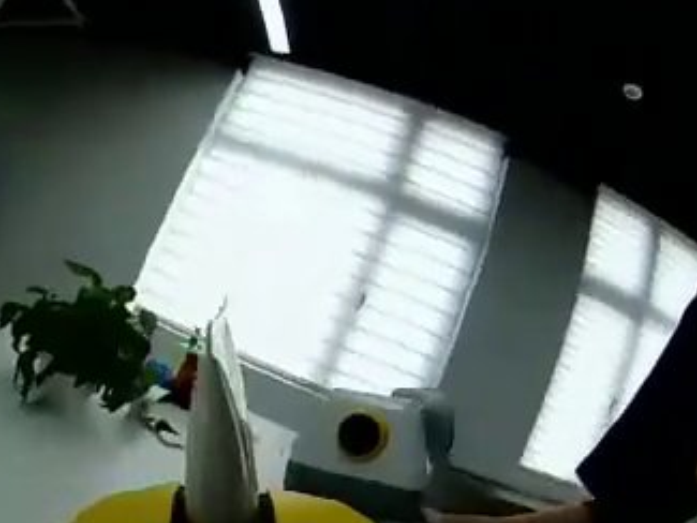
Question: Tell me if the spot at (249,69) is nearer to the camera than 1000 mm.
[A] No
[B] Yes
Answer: A

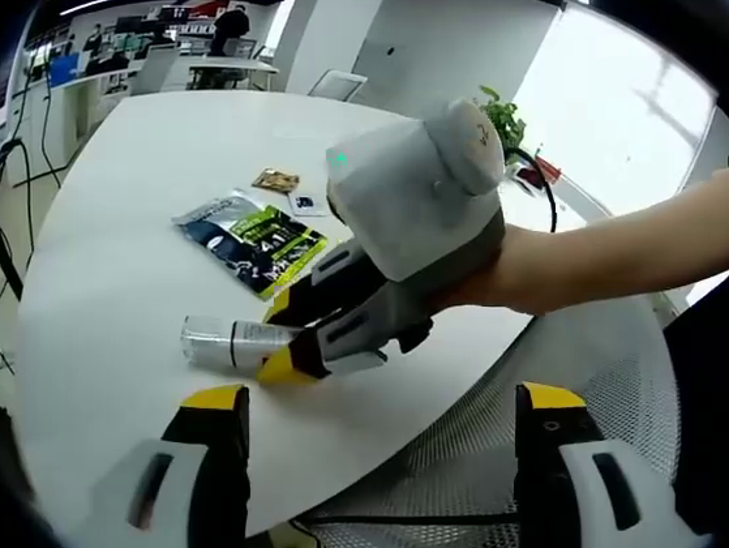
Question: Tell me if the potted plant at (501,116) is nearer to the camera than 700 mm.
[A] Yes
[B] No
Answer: B

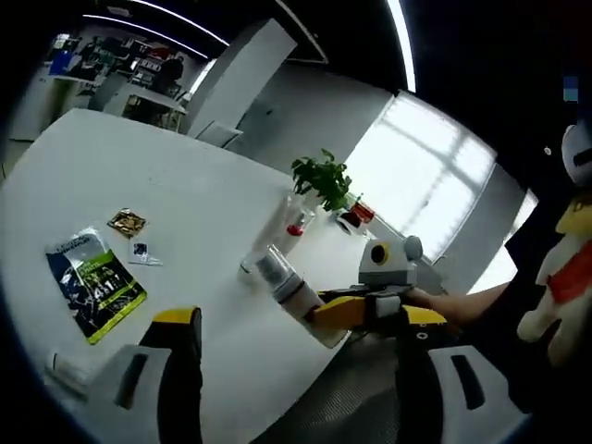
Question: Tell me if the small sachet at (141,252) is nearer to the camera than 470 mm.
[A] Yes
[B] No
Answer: A

